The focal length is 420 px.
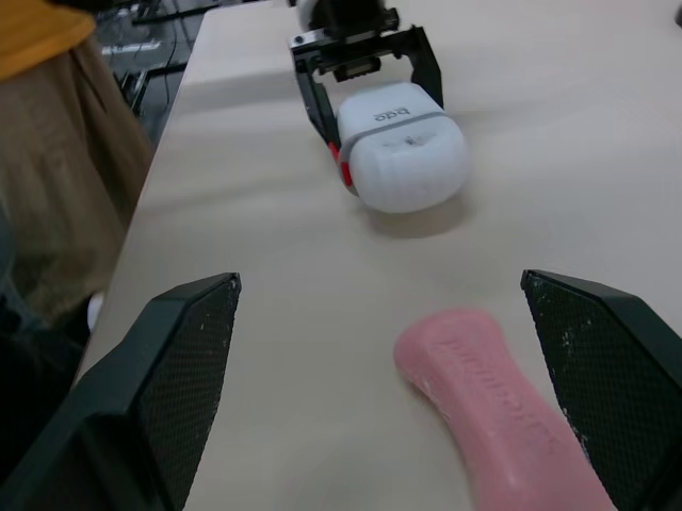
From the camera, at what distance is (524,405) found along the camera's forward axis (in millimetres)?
147

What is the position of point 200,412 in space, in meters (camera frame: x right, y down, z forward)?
(-0.025, 0.028, 0.074)

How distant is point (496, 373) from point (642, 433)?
0.096 m

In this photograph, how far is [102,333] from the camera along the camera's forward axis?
8.51 inches

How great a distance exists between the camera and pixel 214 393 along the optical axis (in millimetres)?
82

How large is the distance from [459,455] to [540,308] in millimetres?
90

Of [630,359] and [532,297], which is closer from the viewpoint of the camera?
[630,359]

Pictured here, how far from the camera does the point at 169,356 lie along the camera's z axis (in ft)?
0.204

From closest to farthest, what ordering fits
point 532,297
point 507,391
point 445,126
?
point 532,297, point 507,391, point 445,126

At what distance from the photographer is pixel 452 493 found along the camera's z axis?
150 millimetres

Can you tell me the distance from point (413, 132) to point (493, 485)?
0.563 feet

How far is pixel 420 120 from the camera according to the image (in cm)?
23.4

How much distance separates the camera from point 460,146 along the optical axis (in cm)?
22.5

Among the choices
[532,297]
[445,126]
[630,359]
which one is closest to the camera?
[630,359]

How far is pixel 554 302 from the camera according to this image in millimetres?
88

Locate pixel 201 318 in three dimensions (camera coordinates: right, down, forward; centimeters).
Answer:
(-2.6, 1.1, 7.6)

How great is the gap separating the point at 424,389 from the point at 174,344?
0.123 m

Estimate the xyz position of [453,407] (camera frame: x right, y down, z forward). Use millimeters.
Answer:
(41, 55, 153)

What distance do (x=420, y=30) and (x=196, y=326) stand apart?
26.8cm

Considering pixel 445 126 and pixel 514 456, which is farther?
pixel 445 126

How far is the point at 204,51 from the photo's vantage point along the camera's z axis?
50.3cm
